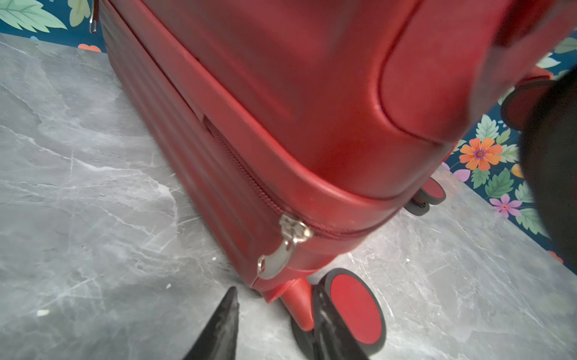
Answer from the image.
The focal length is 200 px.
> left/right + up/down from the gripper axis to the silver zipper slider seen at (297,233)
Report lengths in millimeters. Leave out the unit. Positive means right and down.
9, -30
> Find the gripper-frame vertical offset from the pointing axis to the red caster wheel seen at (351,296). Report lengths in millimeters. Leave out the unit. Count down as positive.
56
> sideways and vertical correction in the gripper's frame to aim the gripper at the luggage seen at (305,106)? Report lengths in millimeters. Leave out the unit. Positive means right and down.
10, -79
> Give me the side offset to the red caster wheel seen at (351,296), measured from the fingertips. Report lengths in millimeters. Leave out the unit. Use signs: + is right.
58
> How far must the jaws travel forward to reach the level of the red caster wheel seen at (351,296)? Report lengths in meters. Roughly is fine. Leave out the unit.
0.04
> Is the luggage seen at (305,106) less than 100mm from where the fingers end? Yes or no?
Yes
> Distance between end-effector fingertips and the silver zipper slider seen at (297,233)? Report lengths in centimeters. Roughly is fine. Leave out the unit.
3
